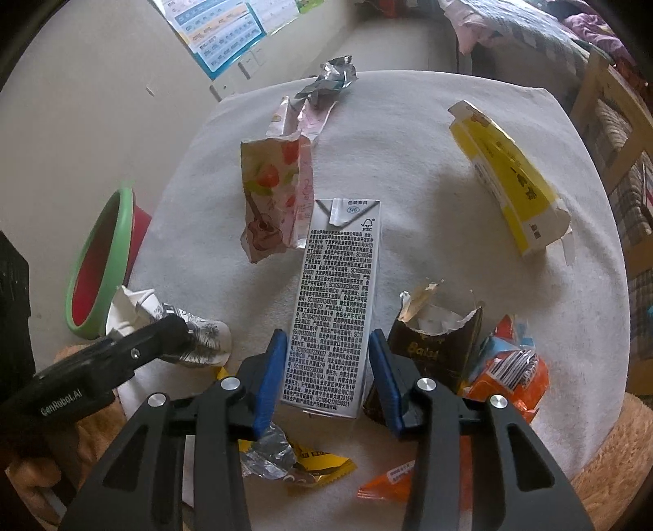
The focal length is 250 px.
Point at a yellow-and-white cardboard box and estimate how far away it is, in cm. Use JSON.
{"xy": [514, 179], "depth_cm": 12.0}
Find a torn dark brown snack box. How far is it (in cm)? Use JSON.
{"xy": [436, 347], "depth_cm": 12.2}
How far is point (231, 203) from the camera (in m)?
0.23
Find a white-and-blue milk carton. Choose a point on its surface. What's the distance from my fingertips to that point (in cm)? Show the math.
Where the fingertips would meet: at (329, 344), depth ~ 12.9 cm
White-and-blue milk carton: at (334, 302), depth ~ 11.5 cm
Ahead = object depth - fingertip depth = 11.5 - 12.9 = -1.4 cm
Right of the fingertips ~ 0.2 cm
Down from the fingertips ~ -2.4 cm
Distance = sqrt(ahead**2 + right**2 + down**2) = sqrt((-1.4)**2 + 0.2**2 + (-2.4)**2) = 2.8 cm
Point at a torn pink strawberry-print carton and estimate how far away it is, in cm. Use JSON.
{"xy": [273, 200], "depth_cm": 13.1}
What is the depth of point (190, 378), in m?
0.18
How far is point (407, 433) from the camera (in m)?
0.06
